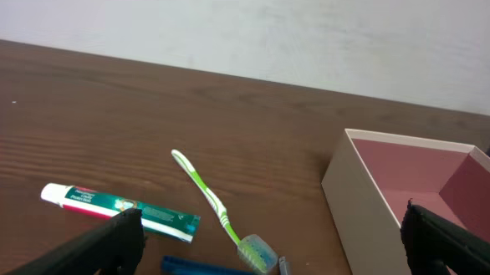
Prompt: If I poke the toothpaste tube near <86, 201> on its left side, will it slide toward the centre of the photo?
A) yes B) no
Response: A

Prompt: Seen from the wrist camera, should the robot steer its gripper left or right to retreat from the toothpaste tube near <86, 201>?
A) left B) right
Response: B

